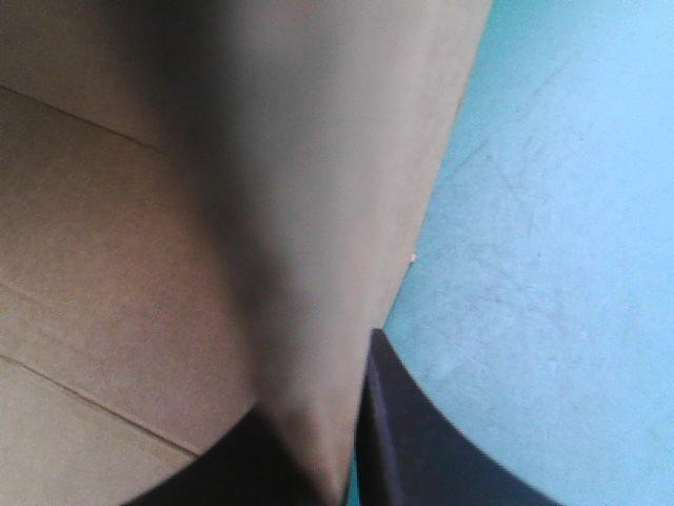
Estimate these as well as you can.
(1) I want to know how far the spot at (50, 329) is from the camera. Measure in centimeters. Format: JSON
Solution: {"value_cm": 19.3}
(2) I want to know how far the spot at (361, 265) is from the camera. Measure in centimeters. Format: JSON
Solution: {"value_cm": 19.9}
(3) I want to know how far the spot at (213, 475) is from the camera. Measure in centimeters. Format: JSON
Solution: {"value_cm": 6.5}
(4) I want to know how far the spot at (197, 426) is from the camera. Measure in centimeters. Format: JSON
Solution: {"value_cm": 18.2}
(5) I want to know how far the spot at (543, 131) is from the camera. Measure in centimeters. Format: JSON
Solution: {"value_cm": 21.3}
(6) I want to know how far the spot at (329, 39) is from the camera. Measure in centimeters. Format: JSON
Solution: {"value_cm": 22.7}
